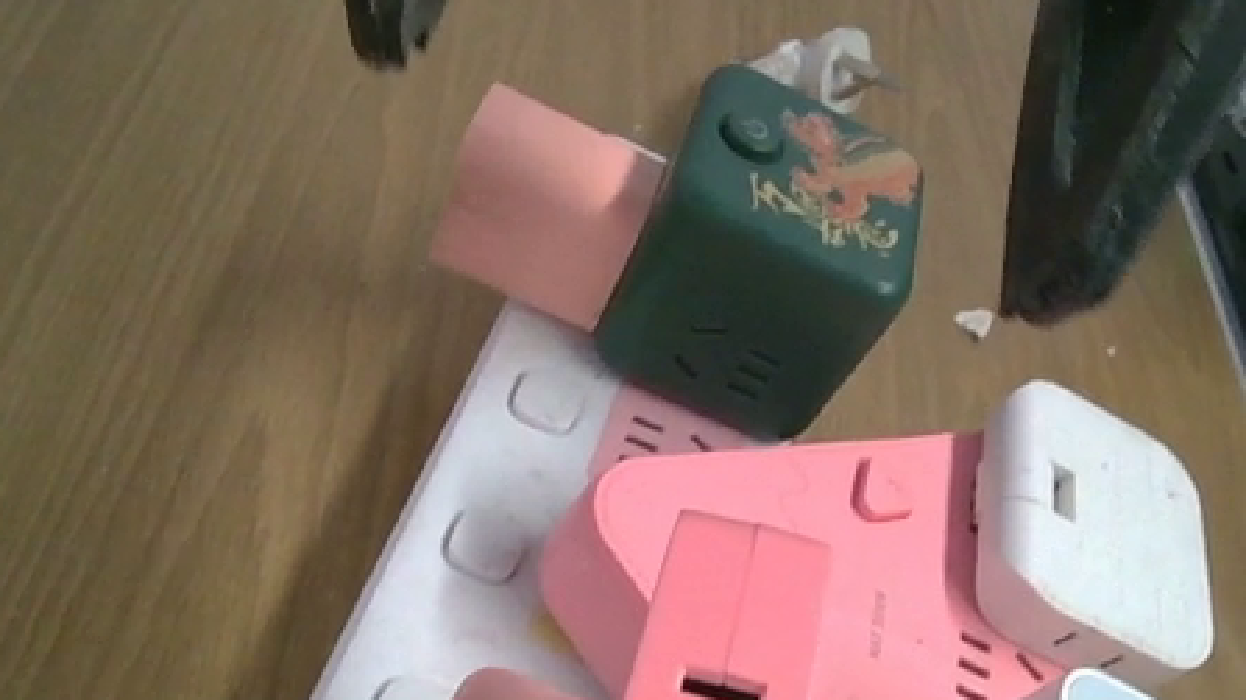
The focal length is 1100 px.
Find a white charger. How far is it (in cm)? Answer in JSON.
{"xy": [1091, 525], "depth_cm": 23.8}
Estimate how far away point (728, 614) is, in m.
0.111
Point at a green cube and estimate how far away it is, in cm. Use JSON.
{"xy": [767, 271], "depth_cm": 22.5}
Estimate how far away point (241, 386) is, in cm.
26.0
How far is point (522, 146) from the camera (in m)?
0.222
